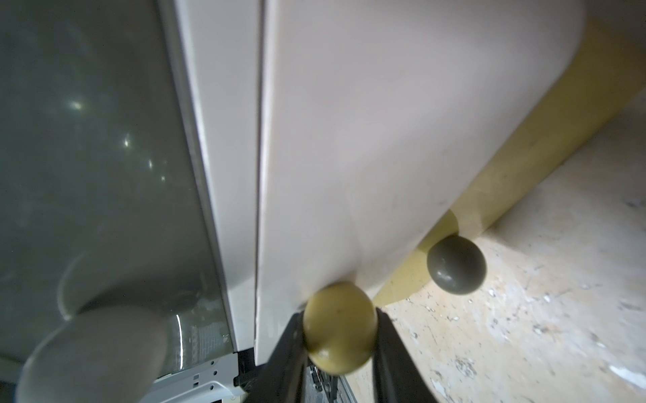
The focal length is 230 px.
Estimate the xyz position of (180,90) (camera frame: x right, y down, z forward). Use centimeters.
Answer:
(-2.5, -1.6, 3.7)

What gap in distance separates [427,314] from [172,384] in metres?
0.429

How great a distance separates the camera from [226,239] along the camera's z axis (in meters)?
0.061

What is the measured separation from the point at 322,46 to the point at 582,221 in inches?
5.39

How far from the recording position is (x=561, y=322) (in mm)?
111

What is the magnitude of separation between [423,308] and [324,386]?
1.046ft

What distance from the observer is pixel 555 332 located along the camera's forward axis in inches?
4.47

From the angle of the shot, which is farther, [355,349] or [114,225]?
[355,349]

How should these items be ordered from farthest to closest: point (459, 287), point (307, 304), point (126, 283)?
point (459, 287), point (307, 304), point (126, 283)

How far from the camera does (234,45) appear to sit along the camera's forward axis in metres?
0.034

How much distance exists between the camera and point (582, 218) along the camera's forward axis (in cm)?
10.2

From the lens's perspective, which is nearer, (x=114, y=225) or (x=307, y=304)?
(x=114, y=225)

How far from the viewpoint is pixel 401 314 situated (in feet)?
0.729

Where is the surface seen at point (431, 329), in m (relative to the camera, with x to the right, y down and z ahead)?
(0.082, 0.104, 0.188)

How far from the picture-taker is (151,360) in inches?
2.60

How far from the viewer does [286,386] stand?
6.1 cm

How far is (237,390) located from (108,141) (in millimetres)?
466
